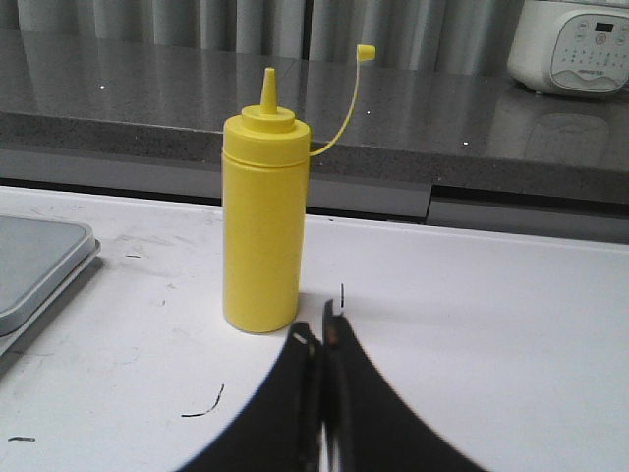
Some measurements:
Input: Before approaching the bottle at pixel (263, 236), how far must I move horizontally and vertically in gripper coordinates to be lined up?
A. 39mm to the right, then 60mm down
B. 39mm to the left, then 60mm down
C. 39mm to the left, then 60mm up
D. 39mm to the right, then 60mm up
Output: B. 39mm to the left, then 60mm down
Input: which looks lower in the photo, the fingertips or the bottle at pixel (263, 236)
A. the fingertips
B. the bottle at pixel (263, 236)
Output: A. the fingertips
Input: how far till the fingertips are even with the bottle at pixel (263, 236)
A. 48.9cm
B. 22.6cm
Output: B. 22.6cm
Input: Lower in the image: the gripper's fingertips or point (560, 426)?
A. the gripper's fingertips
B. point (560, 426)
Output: B. point (560, 426)
